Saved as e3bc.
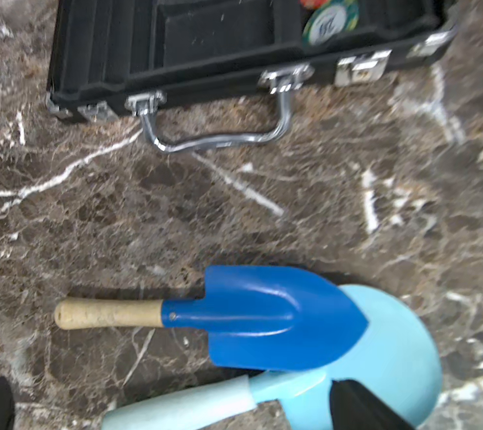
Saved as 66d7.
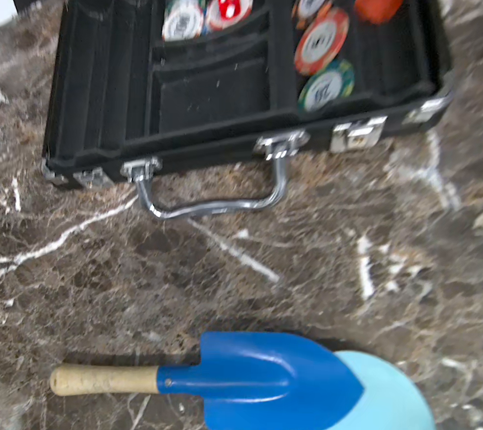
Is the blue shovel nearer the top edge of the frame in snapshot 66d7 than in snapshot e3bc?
no
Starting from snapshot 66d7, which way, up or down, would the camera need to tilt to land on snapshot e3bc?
down
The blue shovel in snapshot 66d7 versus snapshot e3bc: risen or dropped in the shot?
dropped
